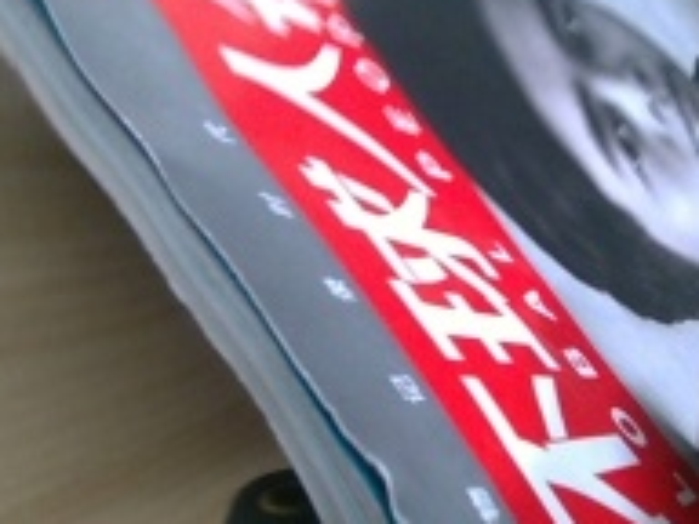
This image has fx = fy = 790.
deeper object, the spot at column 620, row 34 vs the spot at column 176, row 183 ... the spot at column 620, row 34
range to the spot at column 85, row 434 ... 5.7 inches
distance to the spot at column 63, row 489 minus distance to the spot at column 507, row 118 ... -0.9 inches
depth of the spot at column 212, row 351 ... 6.6 inches
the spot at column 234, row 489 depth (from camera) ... 6.1 inches
